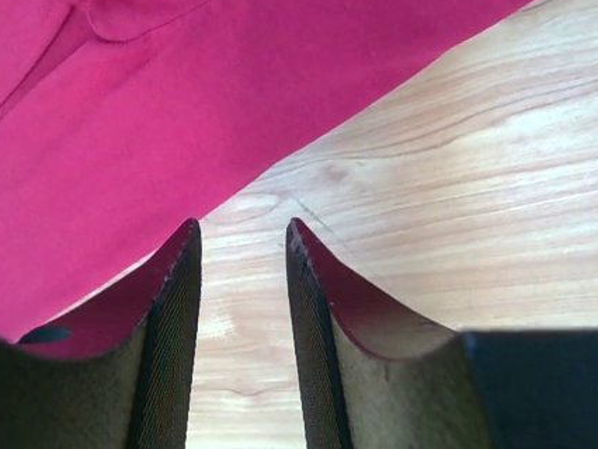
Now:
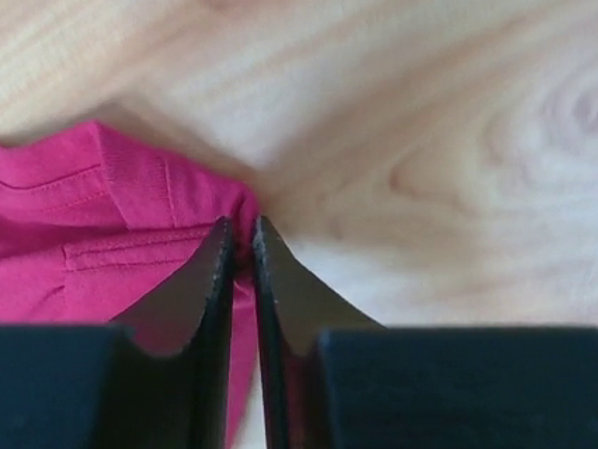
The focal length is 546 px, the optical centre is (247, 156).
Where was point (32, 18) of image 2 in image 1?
out of view
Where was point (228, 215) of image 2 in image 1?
moved
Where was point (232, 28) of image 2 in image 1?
out of view
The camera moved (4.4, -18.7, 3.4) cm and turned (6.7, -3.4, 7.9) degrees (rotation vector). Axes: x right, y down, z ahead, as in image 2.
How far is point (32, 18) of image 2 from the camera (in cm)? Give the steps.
In image 1: out of view, so can't triangulate
Depth ≈ 16.1 cm
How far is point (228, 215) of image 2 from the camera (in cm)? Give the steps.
In image 1: it moved, so can't triangulate
Depth ≈ 14.7 cm
